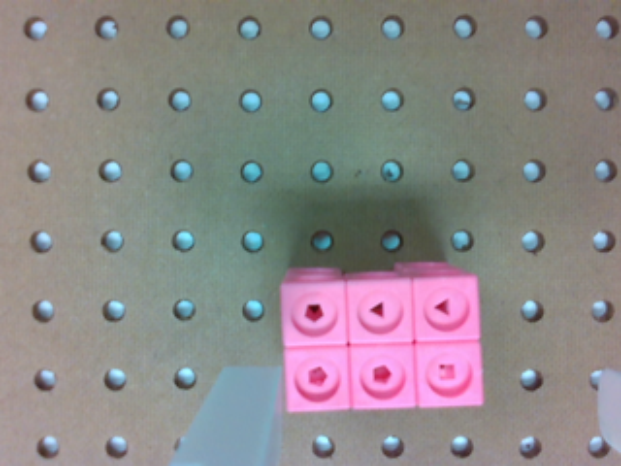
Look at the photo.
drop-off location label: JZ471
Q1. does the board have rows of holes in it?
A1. yes, it's covered in rows of round holes.

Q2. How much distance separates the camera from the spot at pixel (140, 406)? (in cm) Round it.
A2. 22 cm.

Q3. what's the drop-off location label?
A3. it's JZ471

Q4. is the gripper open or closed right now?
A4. it's open, with its fingers spread apart.

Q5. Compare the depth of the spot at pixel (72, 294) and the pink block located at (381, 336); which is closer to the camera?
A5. The pink block located at (381, 336).

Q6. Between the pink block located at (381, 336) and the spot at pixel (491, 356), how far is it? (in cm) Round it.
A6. 6 cm.

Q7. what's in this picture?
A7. a cluster of pink interlocking cubes sits on a brown pegboard, with parts of a pale gripper showing at the edges.

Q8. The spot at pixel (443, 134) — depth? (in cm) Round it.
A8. 21 cm.

